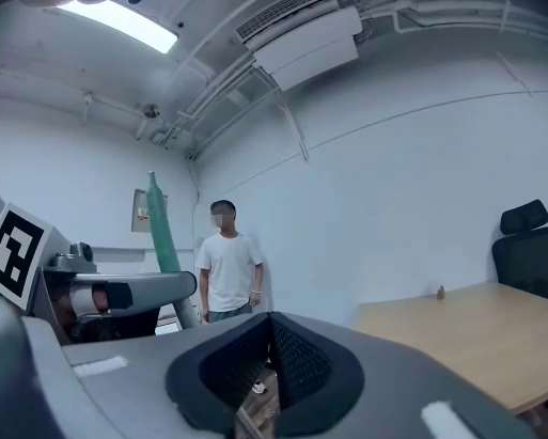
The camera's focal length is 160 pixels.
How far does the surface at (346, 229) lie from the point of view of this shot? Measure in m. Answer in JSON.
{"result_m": 1.2}
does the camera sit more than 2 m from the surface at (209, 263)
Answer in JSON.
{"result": false}
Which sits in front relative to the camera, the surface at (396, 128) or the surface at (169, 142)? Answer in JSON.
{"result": "surface at (396, 128)"}
